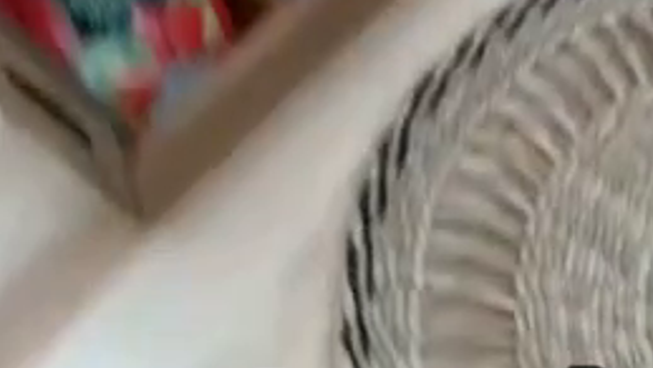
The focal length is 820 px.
please estimate depth for pixel (508, 74)
Report lengths in m.
0.342 m
What is the true 3D distance from pixel (497, 225) to pixel (76, 34), in m?
0.163 m
Depth reading at pixel (76, 34), in m?
0.267 m
